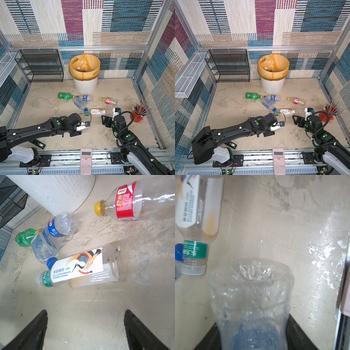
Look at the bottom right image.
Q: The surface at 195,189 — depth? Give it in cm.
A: 14.5
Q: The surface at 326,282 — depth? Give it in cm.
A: 17.1
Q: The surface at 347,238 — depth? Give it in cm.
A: 16.6
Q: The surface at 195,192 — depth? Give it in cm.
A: 14.6
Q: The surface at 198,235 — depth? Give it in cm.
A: 21.5
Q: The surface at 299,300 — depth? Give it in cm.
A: 17.8
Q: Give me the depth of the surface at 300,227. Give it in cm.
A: 17.8
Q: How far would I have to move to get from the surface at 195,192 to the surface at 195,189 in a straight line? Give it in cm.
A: 0.4
